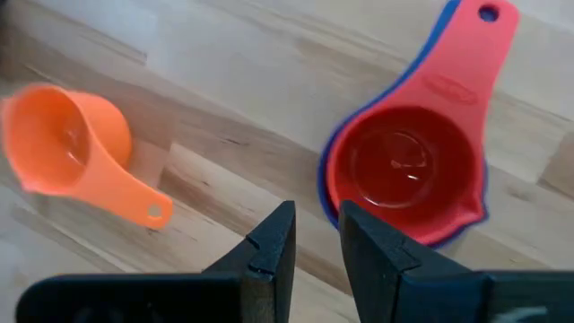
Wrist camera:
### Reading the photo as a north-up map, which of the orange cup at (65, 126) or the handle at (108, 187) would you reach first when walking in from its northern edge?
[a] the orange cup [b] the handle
a

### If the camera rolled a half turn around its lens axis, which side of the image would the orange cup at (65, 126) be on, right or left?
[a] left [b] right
b

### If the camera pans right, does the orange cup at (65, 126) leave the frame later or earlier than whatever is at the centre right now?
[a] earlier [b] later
a

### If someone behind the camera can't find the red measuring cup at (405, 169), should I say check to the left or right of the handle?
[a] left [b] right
b

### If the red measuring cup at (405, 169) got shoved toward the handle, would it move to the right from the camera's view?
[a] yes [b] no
b

